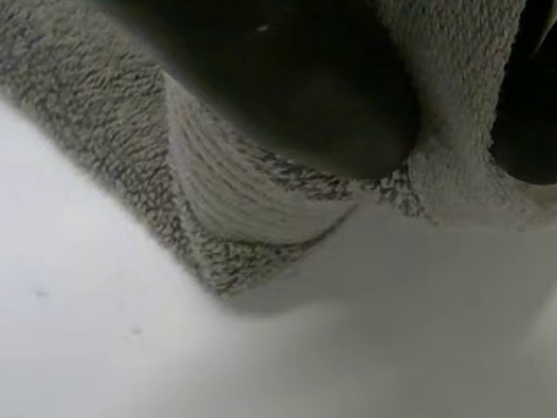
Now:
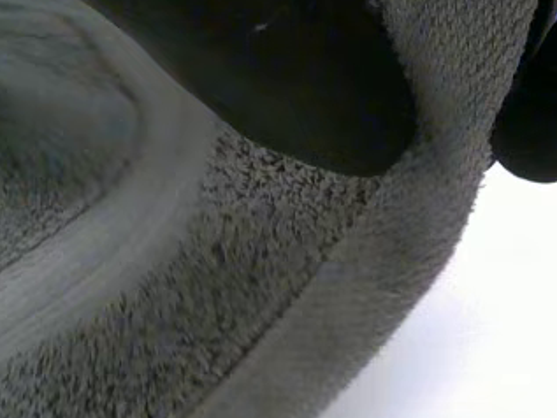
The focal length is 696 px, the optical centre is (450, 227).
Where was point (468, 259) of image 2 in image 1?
hidden
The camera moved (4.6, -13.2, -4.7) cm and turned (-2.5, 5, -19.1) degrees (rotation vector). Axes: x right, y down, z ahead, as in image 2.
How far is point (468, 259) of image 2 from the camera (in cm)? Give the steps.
In image 1: hidden, so can't triangulate
Depth ≈ 41.4 cm
